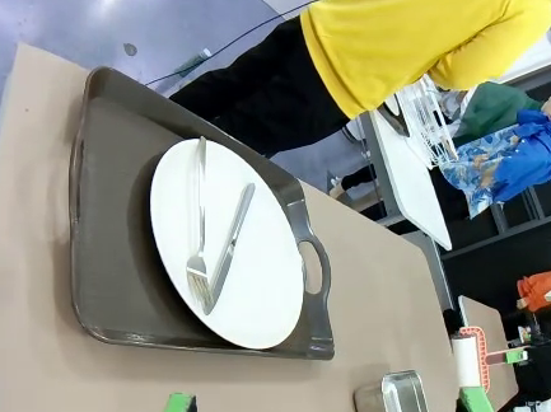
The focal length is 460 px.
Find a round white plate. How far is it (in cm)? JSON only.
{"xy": [258, 308], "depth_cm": 53.0}
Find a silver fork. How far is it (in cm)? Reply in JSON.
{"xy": [196, 266], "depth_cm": 46.2}
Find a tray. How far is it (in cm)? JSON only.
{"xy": [127, 304], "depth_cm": 38.5}
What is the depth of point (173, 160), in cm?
46.9
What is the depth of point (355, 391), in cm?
68.7
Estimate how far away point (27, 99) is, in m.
0.34
